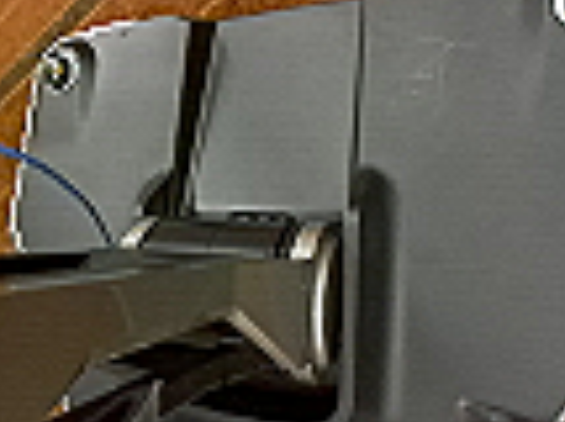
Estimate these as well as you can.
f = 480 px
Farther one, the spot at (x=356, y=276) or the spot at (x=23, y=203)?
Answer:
spot at (x=23, y=203)
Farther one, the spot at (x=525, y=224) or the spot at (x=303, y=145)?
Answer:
spot at (x=303, y=145)
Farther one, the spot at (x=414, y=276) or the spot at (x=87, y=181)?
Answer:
spot at (x=87, y=181)
